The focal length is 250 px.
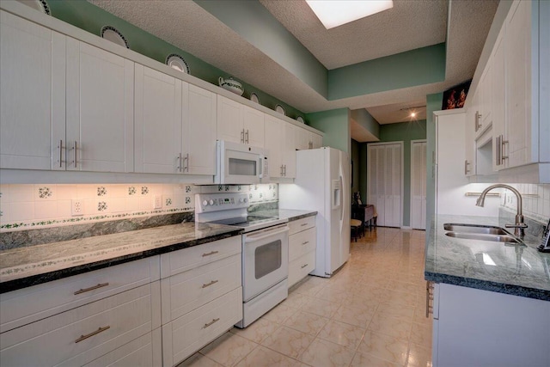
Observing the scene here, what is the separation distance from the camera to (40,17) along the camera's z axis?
4.19ft

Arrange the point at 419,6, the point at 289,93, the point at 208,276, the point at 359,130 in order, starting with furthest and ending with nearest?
the point at 359,130 > the point at 289,93 > the point at 419,6 > the point at 208,276

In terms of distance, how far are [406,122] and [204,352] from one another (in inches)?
269

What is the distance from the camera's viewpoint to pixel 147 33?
200 cm

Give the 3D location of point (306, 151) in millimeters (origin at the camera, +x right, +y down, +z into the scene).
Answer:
(429, -435, 3410)

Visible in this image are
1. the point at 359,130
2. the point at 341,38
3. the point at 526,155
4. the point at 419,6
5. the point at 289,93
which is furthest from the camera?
the point at 359,130

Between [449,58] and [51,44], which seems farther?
[449,58]

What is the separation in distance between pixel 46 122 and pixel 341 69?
3424 mm

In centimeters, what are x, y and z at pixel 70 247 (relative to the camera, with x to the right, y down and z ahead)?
(-119, 37, 145)

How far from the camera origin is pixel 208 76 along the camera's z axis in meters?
2.53

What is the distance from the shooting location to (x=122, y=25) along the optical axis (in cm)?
185

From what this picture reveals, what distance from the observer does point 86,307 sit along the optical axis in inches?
47.8

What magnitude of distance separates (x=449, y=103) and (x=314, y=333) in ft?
10.5

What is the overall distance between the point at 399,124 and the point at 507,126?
6046 mm

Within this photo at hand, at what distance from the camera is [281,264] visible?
8.54 feet

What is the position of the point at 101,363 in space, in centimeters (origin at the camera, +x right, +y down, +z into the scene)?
(-89, 92, 128)

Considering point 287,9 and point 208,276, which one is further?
point 287,9

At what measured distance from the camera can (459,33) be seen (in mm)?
2088

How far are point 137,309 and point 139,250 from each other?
1.09 feet

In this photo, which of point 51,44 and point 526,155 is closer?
point 526,155

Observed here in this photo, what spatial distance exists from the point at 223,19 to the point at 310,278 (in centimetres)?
301

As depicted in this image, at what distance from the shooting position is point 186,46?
222 cm

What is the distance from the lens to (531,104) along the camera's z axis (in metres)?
0.96
